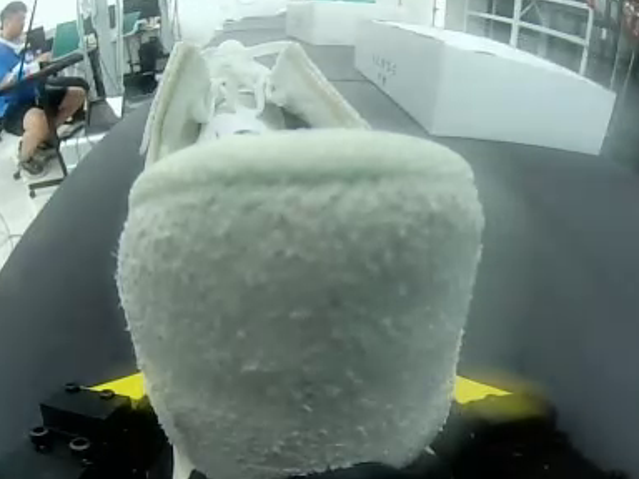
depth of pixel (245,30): 1357 mm.
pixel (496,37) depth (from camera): 3610 mm.
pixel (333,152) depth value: 50 mm.
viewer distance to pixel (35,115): 1532 mm.
